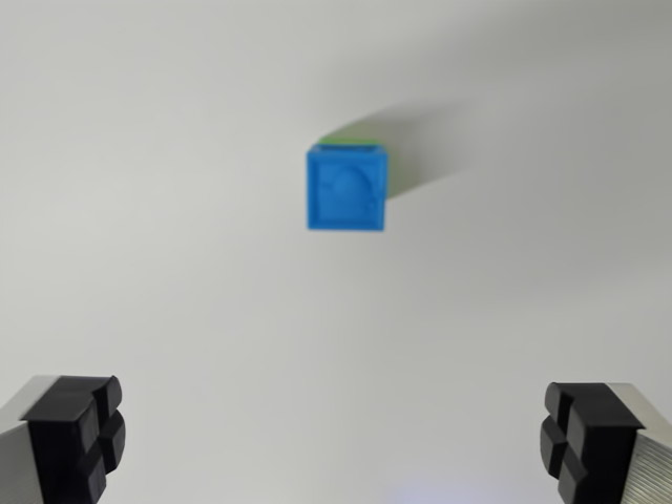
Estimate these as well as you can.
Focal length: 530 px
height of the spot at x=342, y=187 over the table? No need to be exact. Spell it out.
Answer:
Four inches.
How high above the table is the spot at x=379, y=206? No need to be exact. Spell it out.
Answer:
Four inches.
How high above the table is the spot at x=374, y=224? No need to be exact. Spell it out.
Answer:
Four inches.
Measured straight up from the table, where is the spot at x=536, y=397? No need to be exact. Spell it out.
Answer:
Zero inches.
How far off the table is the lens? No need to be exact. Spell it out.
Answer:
Eighteen inches.
